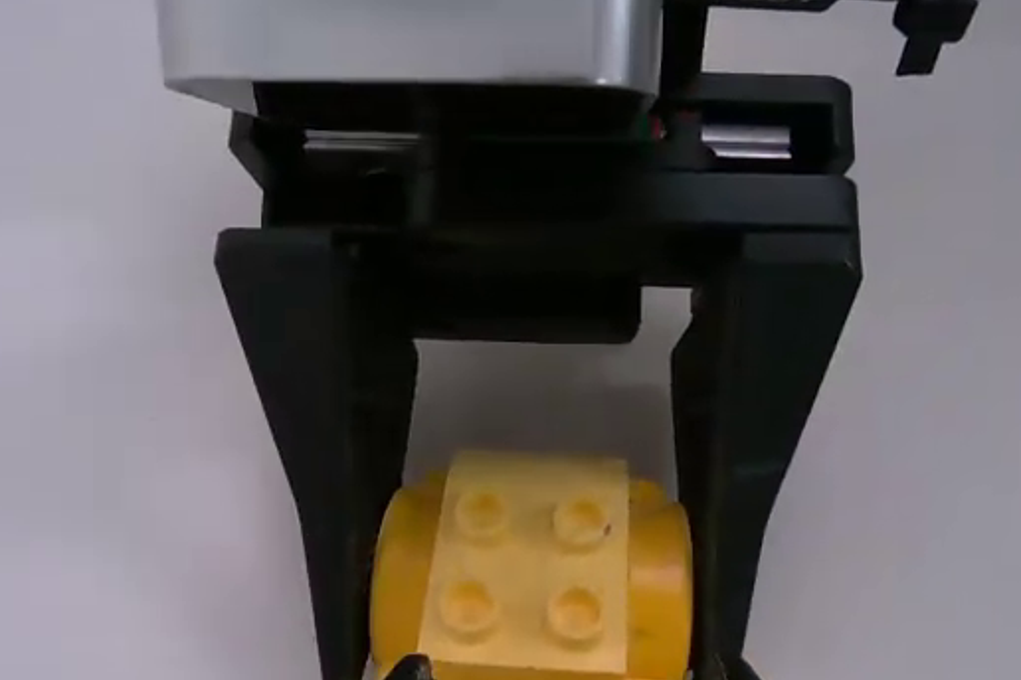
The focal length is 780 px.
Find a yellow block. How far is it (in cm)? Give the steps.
Pixel: (533, 572)
Edge pixels: (374, 567), (689, 577)
Size in the image = √((689 − 374)² + (577 − 567)²) = 315 px
True size ≈ 4.9 cm
Distance from the camera = focal length × true size ÷ size in the image = 780 × 4.9 ÷ 315 = 12.1 cm
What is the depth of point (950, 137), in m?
0.269
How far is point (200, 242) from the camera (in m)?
0.232
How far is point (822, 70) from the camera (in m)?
0.294
